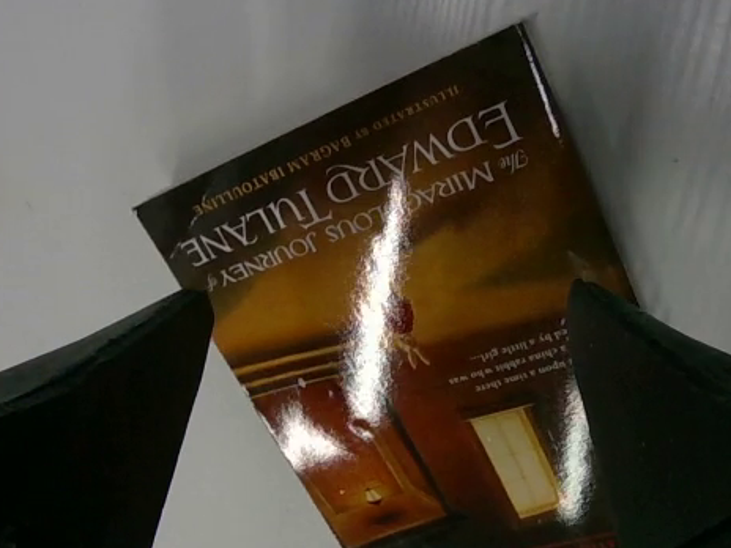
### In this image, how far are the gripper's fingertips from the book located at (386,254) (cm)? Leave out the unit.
3.8

